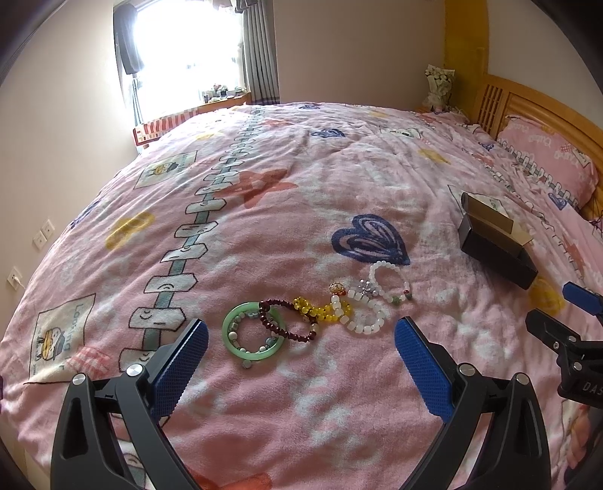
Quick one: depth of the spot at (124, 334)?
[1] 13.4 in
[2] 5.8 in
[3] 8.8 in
[3]

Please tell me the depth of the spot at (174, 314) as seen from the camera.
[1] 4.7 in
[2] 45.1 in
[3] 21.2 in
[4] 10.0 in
[4]

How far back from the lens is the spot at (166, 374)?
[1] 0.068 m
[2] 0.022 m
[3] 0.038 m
[1]

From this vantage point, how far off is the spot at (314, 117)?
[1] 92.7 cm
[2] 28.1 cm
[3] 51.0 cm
[1]

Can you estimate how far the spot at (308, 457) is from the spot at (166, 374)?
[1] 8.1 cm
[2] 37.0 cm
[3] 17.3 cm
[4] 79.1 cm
[3]

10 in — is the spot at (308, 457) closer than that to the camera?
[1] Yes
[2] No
[1]

